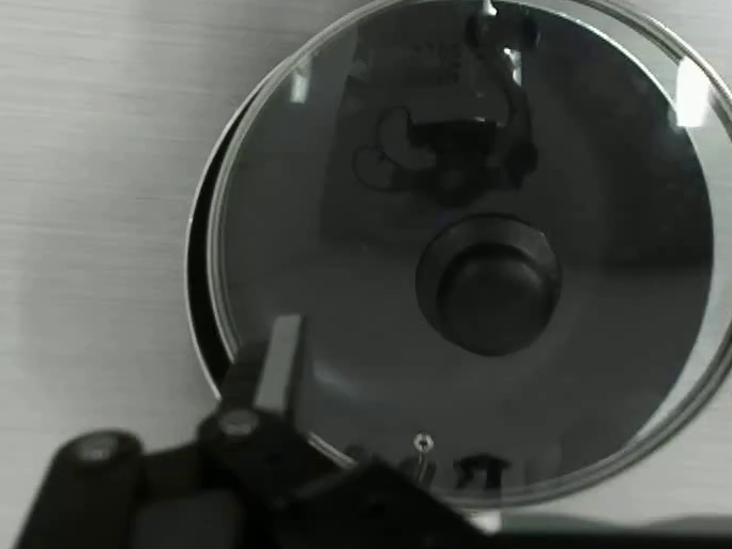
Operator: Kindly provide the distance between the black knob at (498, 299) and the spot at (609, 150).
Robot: Estimated: 9.2 centimetres.
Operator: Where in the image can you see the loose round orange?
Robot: I can't answer that: there isn't a loose round orange in the photo.
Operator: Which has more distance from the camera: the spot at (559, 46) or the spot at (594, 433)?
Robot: It's the spot at (594, 433).
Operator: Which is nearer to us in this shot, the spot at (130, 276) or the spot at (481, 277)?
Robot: The spot at (481, 277) is in front.
